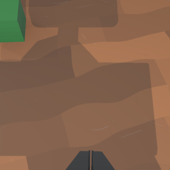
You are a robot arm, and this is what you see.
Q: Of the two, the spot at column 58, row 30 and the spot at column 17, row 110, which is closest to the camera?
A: The spot at column 17, row 110.
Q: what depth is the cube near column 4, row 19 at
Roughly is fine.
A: 211 mm.
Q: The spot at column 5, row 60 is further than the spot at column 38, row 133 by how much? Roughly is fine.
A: 33 mm.
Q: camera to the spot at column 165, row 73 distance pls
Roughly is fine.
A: 223 mm.
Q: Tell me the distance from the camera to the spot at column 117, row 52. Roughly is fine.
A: 234 mm.
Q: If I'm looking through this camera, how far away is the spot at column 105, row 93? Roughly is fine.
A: 213 mm.
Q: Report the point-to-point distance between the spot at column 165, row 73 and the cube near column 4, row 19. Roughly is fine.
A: 161 mm.
